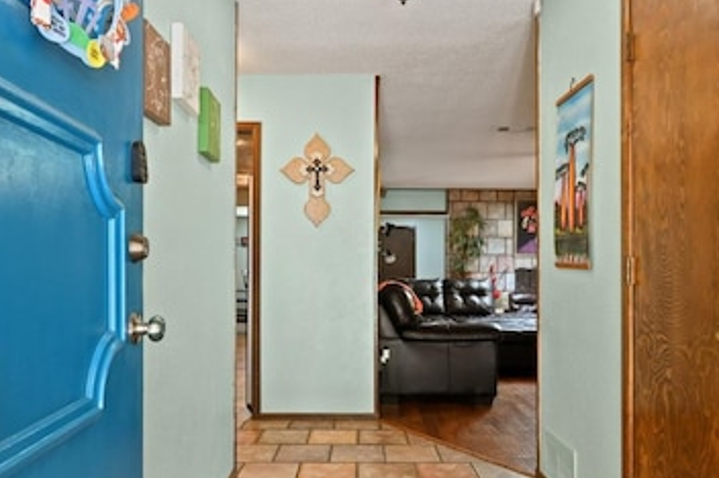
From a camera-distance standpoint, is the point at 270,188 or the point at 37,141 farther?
the point at 270,188

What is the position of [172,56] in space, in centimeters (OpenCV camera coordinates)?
(-59, -57, 203)

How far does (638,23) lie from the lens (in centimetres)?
204

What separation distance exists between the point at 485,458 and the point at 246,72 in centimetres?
285

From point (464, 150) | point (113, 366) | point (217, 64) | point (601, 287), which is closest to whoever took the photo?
point (113, 366)

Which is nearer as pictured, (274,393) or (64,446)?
(64,446)

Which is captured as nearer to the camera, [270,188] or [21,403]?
[21,403]

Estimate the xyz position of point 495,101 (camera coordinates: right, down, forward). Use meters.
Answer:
(1.04, -1.04, 4.94)

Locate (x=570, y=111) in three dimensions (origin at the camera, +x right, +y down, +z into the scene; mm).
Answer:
(854, -509, 2610)

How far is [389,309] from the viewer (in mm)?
4885

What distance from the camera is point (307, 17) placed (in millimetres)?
3363

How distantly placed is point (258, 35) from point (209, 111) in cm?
132

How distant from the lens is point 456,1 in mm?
3158

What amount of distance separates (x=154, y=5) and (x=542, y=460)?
246cm

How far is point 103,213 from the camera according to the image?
38.6 inches

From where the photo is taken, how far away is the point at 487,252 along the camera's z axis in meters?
9.66

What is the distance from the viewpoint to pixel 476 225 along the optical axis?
967cm

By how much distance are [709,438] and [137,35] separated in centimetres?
161

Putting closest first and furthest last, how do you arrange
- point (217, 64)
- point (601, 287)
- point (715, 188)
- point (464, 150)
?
point (715, 188), point (601, 287), point (217, 64), point (464, 150)

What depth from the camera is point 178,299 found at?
2.07 meters

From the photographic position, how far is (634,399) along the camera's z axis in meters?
1.99

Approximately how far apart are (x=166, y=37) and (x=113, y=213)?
3.84 ft

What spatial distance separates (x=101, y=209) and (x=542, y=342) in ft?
7.84
